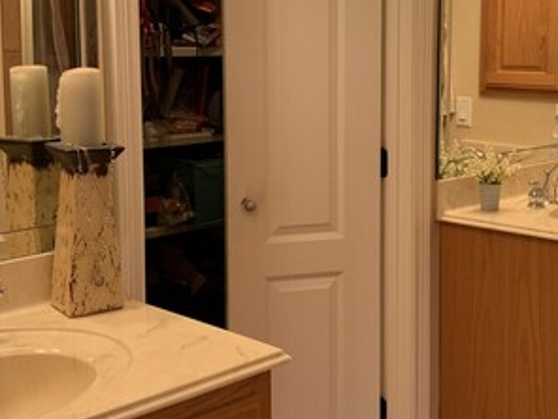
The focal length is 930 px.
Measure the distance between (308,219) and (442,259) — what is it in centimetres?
43

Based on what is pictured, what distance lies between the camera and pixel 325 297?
279 centimetres

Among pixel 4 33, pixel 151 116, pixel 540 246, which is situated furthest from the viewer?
pixel 151 116

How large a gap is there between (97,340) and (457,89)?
150 cm

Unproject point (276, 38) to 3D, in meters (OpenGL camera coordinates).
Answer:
(-0.01, 0.49, -2.62)

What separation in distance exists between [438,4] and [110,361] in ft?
5.07

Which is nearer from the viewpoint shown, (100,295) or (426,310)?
(100,295)

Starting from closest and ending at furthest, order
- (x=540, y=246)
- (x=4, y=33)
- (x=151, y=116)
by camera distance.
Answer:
(x=4, y=33), (x=540, y=246), (x=151, y=116)

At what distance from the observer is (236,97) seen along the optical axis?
2.59 meters

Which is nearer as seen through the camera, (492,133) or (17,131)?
(17,131)

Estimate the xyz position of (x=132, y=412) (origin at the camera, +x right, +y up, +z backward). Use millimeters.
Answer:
(-220, -306, -1455)

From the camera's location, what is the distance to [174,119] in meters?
3.19

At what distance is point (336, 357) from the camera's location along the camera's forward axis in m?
2.82

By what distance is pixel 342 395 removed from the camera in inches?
112

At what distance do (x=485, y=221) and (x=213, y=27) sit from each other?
1169 millimetres

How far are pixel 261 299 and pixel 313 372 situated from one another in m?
0.28

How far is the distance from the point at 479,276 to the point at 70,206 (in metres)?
1.34

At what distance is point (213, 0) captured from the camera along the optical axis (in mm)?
3311

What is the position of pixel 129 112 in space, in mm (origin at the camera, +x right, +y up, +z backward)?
(-326, 213, -2040)

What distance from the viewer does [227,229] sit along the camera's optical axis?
2669mm

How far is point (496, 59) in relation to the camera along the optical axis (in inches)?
116

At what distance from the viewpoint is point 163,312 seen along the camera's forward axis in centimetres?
191
